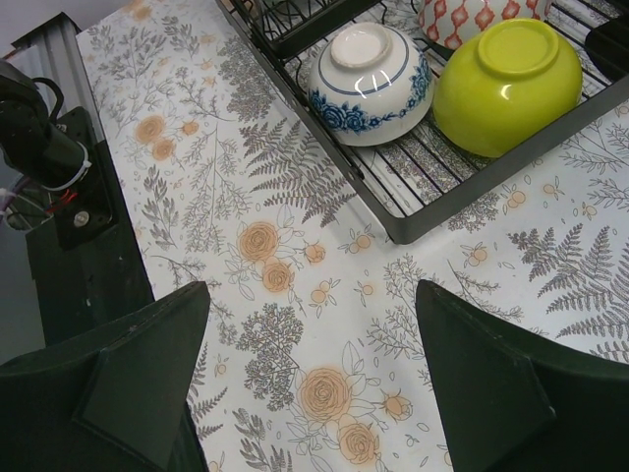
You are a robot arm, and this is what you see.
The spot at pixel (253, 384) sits 0.31 m from the camera.
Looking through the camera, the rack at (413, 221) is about 0.27 m away.
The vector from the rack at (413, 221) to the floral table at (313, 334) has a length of 0.12 m.
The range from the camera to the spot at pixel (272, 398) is 0.30 m.
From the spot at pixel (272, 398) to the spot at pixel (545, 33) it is 0.33 m.
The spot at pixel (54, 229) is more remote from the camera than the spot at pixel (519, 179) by 0.11 m.
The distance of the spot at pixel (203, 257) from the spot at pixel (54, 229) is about 0.20 m.
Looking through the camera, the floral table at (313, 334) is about 0.32 m away.
